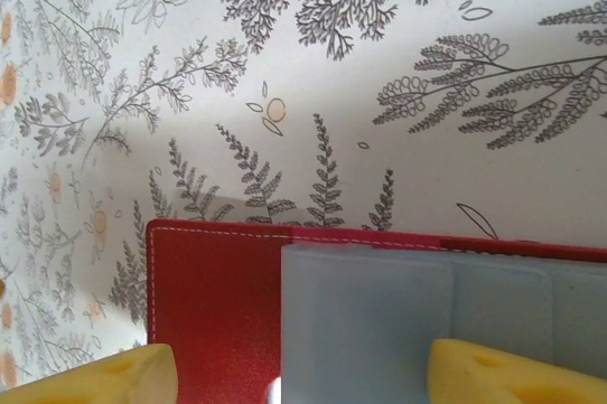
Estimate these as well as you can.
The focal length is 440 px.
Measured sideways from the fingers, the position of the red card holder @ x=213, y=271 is 27 mm to the left.
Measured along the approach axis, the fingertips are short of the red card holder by 42 mm.
